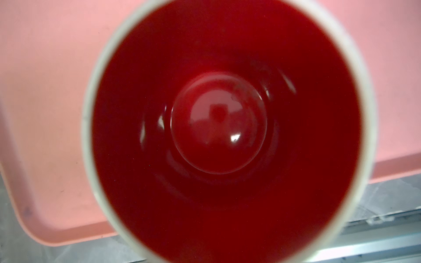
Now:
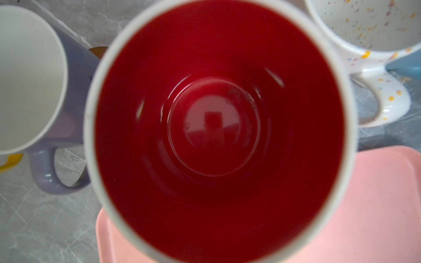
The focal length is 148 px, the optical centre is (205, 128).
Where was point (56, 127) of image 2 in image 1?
out of view
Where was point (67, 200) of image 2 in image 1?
out of view
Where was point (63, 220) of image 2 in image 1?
out of view
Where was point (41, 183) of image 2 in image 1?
out of view
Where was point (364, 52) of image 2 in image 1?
out of view
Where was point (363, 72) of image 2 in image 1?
out of view
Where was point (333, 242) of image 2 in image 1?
out of view
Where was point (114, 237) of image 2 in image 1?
out of view
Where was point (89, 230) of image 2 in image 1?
out of view
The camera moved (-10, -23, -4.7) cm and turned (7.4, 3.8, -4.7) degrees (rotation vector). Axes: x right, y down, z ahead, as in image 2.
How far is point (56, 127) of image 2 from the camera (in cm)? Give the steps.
Same point in image 1: out of view, so can't triangulate
Depth ≈ 9.3 cm
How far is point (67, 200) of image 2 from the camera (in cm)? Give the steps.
Same point in image 1: out of view, so can't triangulate
Depth ≈ 18.8 cm
